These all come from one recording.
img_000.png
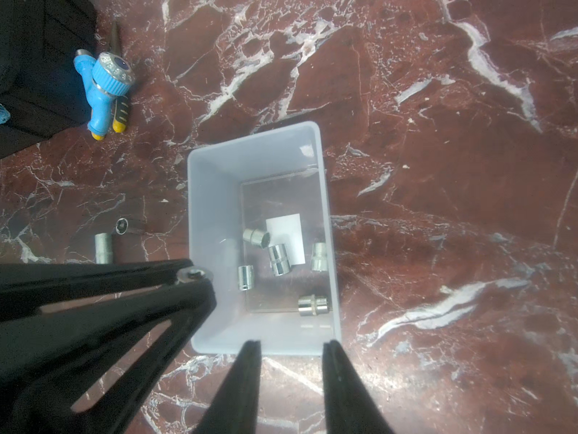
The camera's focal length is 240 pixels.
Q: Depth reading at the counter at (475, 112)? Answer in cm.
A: 20.6
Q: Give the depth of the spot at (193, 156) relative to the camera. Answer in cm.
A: 19.8
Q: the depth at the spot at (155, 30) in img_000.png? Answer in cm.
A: 33.0
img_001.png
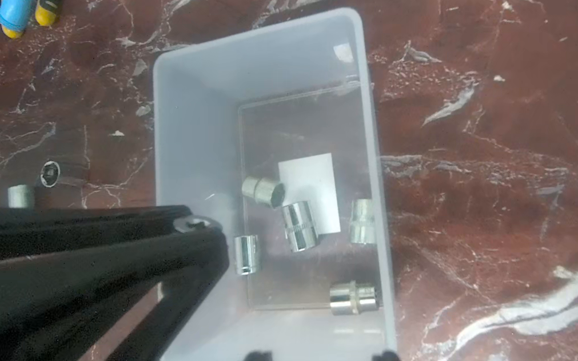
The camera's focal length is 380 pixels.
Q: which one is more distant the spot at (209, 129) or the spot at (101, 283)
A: spot at (209, 129)
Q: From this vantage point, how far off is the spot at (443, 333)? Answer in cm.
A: 21.1
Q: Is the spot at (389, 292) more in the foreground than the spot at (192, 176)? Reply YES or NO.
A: YES
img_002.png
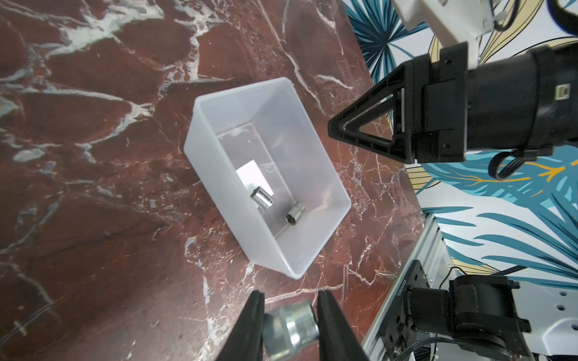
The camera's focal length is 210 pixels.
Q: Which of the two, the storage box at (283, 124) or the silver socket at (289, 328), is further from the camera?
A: storage box
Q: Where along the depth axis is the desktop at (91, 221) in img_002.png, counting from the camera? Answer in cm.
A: 14.6
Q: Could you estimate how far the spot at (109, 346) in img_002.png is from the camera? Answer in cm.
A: 13.7
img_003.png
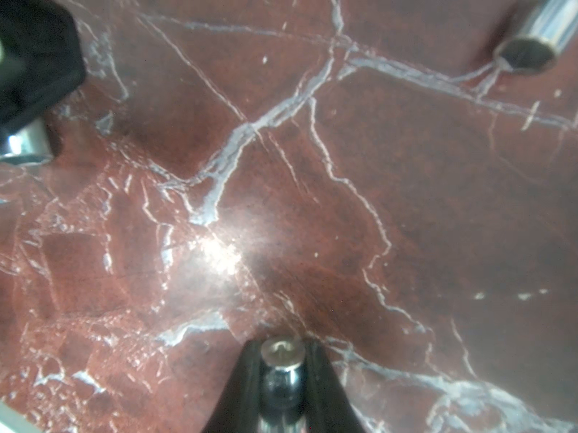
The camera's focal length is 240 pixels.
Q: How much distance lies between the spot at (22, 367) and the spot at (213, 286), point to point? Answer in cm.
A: 11.5
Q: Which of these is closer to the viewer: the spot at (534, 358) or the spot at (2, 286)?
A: spot at (534, 358)
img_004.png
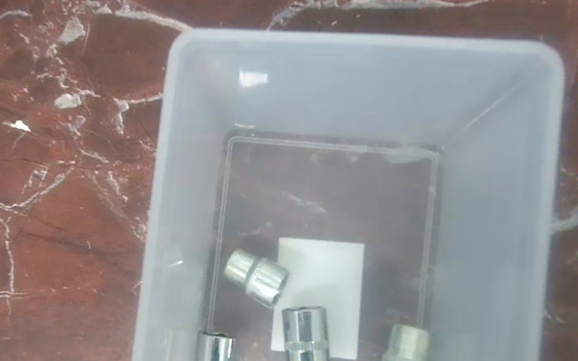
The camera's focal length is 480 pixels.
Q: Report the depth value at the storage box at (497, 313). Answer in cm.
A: 15.2
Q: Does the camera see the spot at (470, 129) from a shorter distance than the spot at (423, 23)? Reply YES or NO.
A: YES
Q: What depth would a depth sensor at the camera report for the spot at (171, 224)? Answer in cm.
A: 14.9
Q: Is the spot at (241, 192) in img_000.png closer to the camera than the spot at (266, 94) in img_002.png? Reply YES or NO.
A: NO
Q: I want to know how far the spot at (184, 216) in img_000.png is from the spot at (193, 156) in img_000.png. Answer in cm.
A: 10.5
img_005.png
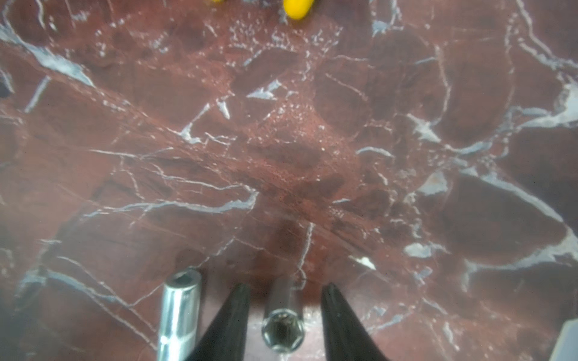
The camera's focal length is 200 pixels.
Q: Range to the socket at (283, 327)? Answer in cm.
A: 8.3
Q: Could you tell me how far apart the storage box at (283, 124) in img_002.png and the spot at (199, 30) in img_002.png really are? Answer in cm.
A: 14.4
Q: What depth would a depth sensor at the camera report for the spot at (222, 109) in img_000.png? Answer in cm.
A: 28.3
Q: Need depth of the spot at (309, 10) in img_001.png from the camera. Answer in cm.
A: 25.1
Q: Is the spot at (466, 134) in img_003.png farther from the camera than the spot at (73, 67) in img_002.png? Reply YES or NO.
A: NO
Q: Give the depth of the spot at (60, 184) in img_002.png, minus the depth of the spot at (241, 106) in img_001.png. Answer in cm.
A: -12.1
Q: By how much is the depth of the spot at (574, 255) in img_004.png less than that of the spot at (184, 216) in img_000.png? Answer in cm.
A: 7.2
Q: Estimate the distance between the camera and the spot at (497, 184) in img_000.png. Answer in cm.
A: 19.6
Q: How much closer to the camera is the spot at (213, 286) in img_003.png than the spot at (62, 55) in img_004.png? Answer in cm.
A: 12.0
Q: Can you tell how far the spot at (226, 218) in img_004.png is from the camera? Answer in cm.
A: 21.0
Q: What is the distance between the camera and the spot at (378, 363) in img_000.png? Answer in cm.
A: 20.7
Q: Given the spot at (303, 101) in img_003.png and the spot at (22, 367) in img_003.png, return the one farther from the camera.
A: spot at (22, 367) in img_003.png
